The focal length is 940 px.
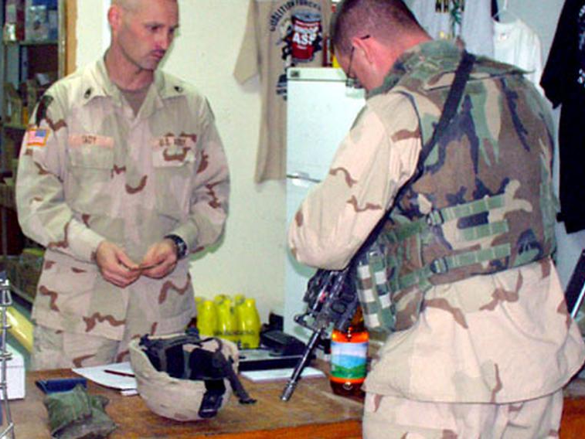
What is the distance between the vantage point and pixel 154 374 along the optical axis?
201 centimetres

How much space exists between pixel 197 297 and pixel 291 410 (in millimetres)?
3600

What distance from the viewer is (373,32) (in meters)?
1.99

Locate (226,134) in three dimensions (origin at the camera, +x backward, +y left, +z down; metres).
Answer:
(-5.77, 0.40, -0.52)

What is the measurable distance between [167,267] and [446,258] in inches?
50.5

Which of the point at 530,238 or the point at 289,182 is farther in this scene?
the point at 289,182

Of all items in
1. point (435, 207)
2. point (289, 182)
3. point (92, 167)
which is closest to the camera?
point (435, 207)

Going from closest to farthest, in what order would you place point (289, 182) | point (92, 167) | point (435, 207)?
point (435, 207)
point (92, 167)
point (289, 182)

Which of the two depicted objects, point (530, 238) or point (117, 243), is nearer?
point (530, 238)

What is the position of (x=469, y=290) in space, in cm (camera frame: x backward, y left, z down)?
(-182, -34, 14)

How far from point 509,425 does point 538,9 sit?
2.14m

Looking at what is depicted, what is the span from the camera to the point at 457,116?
1.82 m

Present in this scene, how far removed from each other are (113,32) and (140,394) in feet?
4.45

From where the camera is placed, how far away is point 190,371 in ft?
6.96

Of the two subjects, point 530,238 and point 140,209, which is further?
point 140,209

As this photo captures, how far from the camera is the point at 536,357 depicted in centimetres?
185

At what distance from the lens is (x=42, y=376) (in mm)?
2420

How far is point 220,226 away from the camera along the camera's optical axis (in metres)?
3.11

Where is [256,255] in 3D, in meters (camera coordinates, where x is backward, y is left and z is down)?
(-5.90, 0.23, 0.22)

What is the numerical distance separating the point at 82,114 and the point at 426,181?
148cm

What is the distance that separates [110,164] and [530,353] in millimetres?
1573

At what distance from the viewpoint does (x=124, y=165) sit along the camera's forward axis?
2.98 m

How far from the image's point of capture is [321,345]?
2724mm
